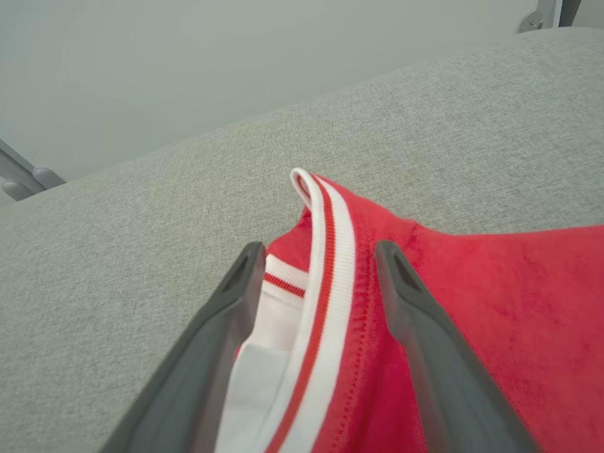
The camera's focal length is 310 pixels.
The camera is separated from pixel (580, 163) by 0.15 m.
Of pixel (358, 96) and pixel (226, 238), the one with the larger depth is pixel (358, 96).
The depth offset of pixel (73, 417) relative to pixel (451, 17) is -0.31 m.
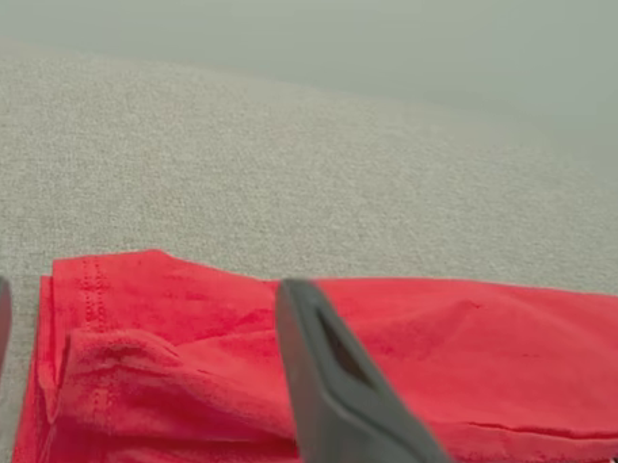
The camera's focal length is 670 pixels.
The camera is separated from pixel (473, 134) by 0.54 m.
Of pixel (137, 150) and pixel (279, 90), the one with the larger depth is pixel (279, 90).
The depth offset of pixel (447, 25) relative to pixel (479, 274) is 0.53 m.
